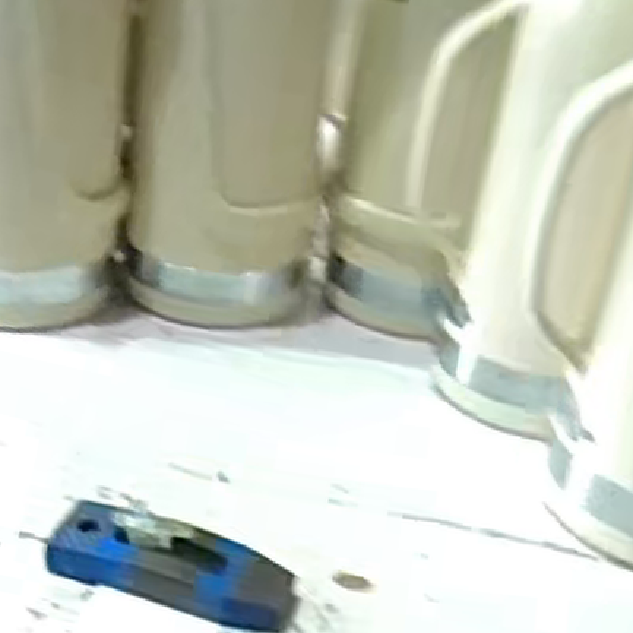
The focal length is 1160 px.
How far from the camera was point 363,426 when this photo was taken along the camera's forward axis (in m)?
0.836

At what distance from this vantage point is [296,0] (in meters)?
0.851

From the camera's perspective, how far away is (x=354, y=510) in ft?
2.441

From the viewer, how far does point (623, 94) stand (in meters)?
0.660

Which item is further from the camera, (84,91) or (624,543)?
(84,91)

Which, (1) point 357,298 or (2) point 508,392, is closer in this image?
(2) point 508,392

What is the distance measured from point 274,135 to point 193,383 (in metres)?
0.202

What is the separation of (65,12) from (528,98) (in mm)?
319

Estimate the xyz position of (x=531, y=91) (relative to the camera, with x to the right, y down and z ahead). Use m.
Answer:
(0.141, -0.148, 0.788)

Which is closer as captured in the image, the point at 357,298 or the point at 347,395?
the point at 347,395

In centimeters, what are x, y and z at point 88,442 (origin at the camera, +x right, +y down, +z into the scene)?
(-15.3, 8.5, 76.9)

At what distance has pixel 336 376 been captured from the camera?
0.894 metres

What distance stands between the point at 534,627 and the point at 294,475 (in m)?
0.190

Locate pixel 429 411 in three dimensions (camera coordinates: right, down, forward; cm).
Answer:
(8.2, 7.0, 86.2)

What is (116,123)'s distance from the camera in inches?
34.73

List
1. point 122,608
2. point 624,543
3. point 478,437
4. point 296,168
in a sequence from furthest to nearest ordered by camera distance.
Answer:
point 296,168 → point 478,437 → point 624,543 → point 122,608

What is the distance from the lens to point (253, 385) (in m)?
0.867

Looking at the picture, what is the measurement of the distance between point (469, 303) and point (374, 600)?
0.867 feet

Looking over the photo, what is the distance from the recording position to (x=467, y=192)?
828 millimetres

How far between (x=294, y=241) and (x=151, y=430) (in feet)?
0.782

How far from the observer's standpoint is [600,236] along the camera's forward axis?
695mm

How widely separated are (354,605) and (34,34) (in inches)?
17.30

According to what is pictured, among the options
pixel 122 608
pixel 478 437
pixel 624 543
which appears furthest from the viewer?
pixel 478 437
